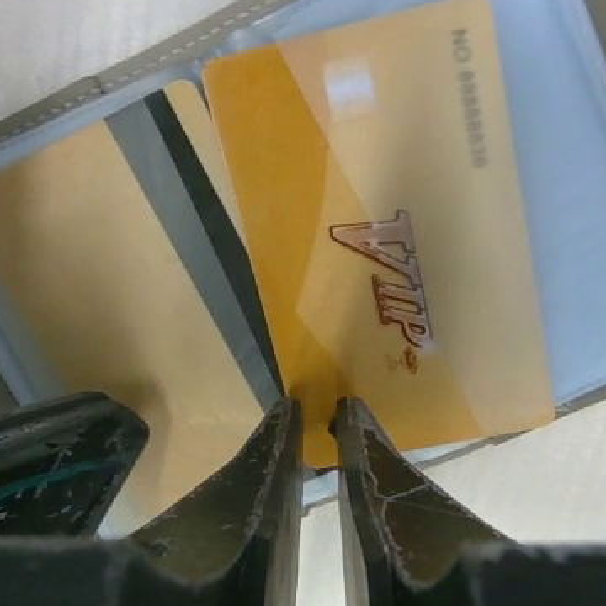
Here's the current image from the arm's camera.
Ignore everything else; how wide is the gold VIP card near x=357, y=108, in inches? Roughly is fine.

Roughly 2 in.

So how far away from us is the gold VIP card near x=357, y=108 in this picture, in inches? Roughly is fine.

Roughly 5 in.

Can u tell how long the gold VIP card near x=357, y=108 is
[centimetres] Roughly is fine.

Roughly 8 cm.

